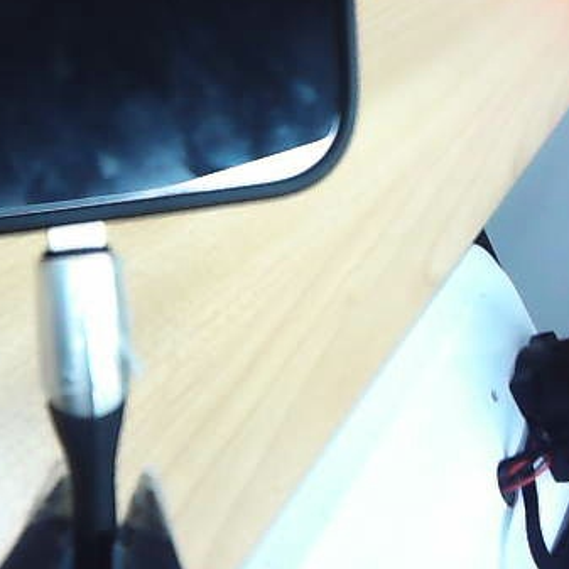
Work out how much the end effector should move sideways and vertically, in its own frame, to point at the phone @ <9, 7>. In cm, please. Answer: 0.8 to the left and 5.8 up
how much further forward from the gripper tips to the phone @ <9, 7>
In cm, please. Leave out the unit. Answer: 1.4
